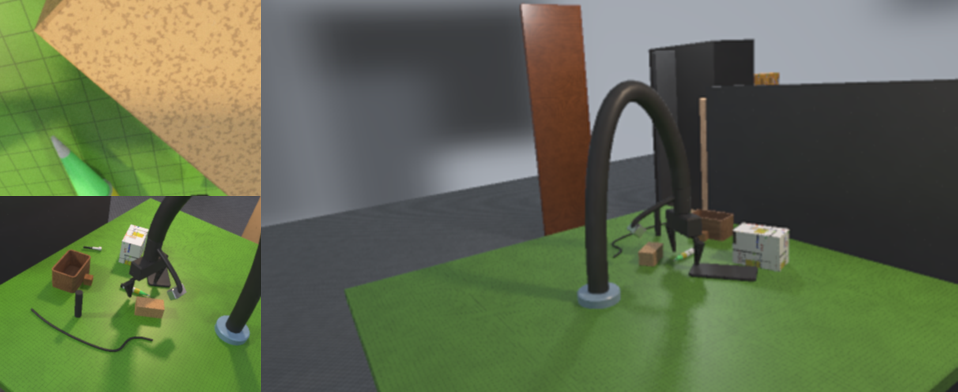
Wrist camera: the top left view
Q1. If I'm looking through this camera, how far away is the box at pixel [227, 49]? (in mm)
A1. 59 mm

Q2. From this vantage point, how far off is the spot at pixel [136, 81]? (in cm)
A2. 6 cm

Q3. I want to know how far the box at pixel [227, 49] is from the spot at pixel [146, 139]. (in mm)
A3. 64 mm

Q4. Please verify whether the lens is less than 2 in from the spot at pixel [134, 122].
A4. no

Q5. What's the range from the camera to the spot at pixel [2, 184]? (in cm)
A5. 13 cm

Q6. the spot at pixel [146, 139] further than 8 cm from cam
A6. yes

